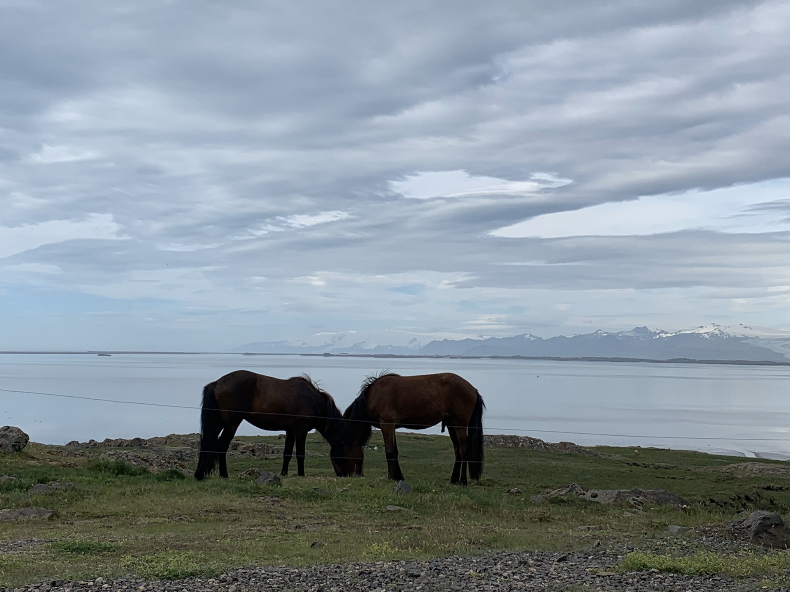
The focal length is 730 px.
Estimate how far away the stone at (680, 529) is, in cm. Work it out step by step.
Opposite edges: (667, 526), (690, 530)
Real span ≈ 31.0 cm
Apparent span = sqrt((690 - 667)^2 + (530 - 526)^2) = 23 px
Depth = focal length * real span / apparent span = 730 * 31.0 / 23 = 983.9 cm
